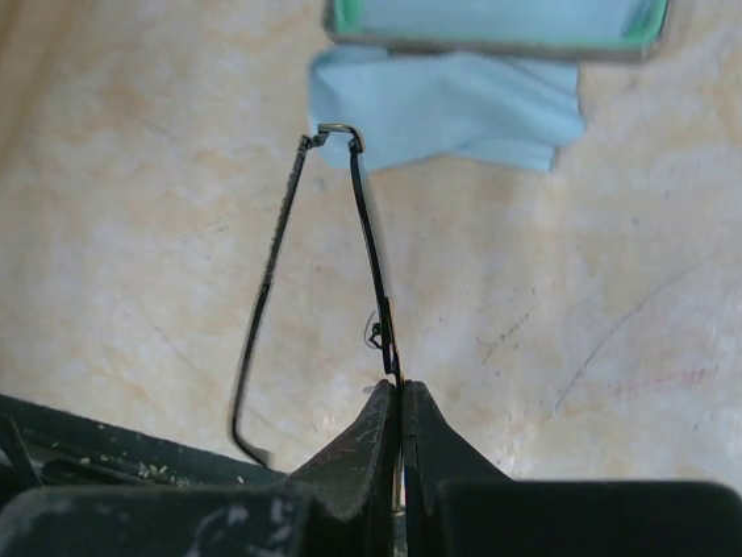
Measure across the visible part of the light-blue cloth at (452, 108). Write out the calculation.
Actual size ≈ 12.5 cm
Opposite edges: (309, 107), (578, 109)
Size in pixels = √((578 - 309)² + (109 - 107)²) = 269 px
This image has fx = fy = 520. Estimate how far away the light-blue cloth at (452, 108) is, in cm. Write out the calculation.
Depth = focal length × actual size / size in pixels = 520 × 12.5 / 269 = 24.2 cm
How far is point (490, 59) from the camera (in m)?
0.241
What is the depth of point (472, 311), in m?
0.256
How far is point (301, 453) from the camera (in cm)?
29.4
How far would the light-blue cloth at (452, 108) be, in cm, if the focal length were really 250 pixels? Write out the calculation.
Depth = focal length × actual size / size in pixels = 250 × 12.5 / 269 = 11.6 cm
